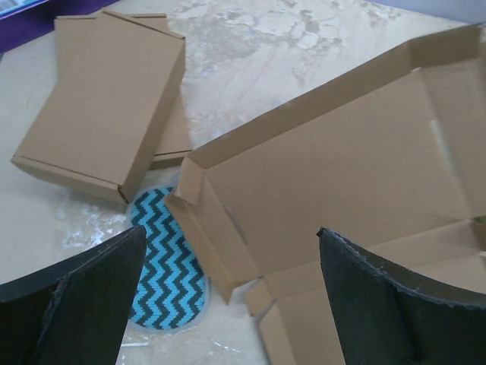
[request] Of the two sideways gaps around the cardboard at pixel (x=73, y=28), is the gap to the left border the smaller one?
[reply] yes
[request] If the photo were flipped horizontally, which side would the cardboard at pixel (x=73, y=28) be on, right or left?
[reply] right
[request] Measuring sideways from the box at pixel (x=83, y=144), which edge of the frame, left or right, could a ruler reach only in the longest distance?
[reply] right
